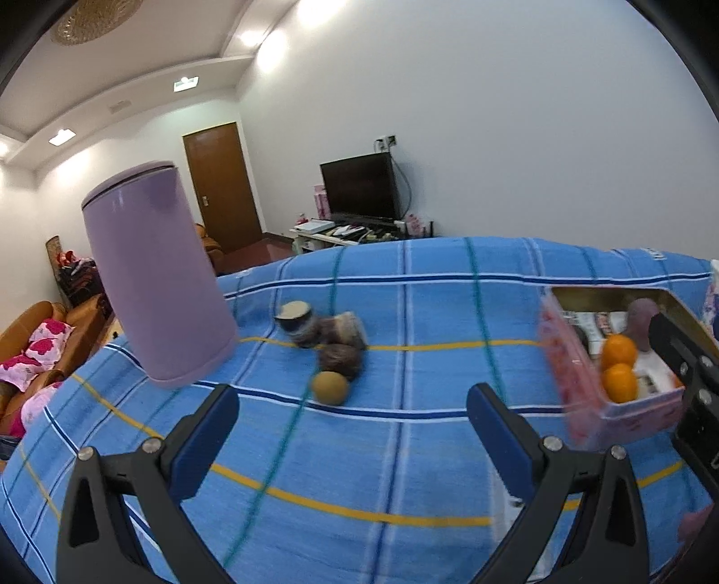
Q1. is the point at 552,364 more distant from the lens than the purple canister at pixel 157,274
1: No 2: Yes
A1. 1

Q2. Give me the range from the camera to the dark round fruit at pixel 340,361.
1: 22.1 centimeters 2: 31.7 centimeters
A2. 1

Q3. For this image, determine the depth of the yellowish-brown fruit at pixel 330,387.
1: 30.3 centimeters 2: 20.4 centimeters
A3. 2

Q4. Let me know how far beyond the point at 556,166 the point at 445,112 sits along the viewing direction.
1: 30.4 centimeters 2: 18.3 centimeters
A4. 1

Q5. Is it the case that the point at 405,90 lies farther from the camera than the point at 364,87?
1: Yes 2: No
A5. 2

